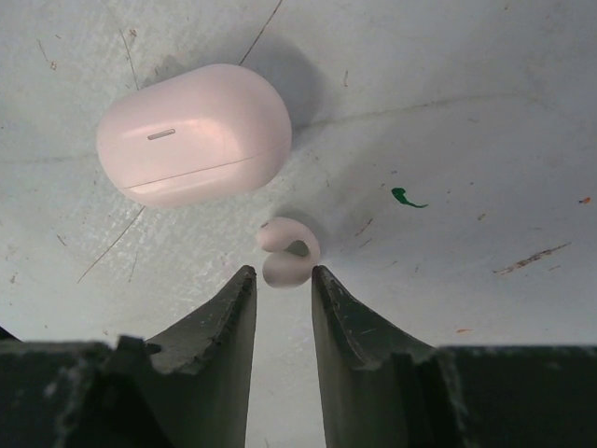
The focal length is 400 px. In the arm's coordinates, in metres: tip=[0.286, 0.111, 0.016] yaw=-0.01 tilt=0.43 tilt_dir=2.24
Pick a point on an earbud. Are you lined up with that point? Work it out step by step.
Earbud: at (287, 268)
Spot straight below the gripper: (282, 272)
Gap right in the picture ≈ 0.002 m
Gap up in the picture ≈ 0.002 m
Picture right, in the arm's axes = (cos(yaw), sin(yaw)) = (cos(-0.01), sin(-0.01)) = (1.000, -0.010)
Picture up, in the arm's axes = (-sin(yaw), cos(yaw)) = (0.010, 1.000)
Move = gap right * picture right + gap up * picture up = 0.002 * (1.000, -0.010) + 0.002 * (0.010, 1.000) = (0.002, 0.002) m
Goal = tip + move = (0.286, 0.111) + (0.002, 0.002) = (0.288, 0.113) m
Distance to move = sqrt(0.002^2 + 0.002^2) = 0.003 m
Lined up (within 0.02 m)? 0.003 < 0.02, so yes
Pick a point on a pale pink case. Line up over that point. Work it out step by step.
Pale pink case: at (194, 135)
Spot straight below the gripper: (282, 272)
Gap right in the picture ≈ -0.022 m
Gap up in the picture ≈ 0.056 m
Picture right, in the arm's axes = (cos(yaw), sin(yaw)) = (cos(-0.01), sin(-0.01)) = (1.000, -0.010)
Picture up, in the arm's axes = (-sin(yaw), cos(yaw)) = (0.010, 1.000)
Move = gap right * picture right + gap up * picture up = -0.022 * (1.000, -0.010) + 0.056 * (0.010, 1.000) = (-0.021, 0.056) m
Goal = tip + move = (0.286, 0.111) + (-0.021, 0.056) = (0.265, 0.167) m
Distance to move = sqrt((-0.021)^2 + 0.056^2) = 0.060 m
Already lined up (within 0.02 m)? 0.060 >= 0.02, so no
